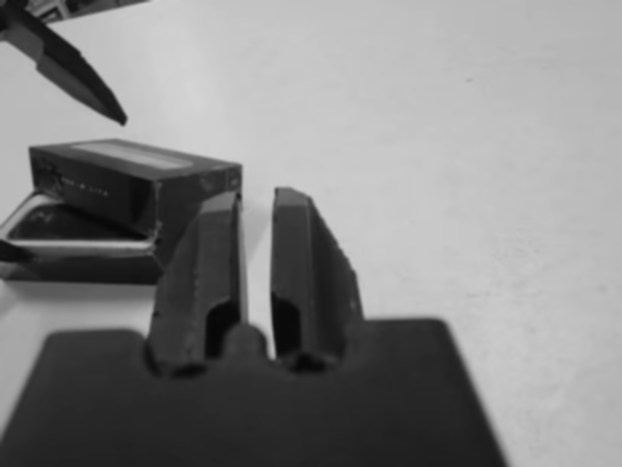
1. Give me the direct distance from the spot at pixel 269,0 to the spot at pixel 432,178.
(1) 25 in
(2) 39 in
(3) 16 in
3
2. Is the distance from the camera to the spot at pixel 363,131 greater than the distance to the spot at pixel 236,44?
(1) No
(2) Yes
1
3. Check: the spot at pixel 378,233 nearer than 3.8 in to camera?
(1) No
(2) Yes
1
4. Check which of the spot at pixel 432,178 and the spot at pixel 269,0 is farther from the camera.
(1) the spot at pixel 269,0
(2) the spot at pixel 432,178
1
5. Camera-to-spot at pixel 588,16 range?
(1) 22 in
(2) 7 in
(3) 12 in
3
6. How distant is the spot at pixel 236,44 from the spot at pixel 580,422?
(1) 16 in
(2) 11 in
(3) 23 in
1
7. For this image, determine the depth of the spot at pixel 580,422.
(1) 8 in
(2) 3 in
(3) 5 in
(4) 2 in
3
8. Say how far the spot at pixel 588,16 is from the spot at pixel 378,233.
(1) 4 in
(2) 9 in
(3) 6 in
2
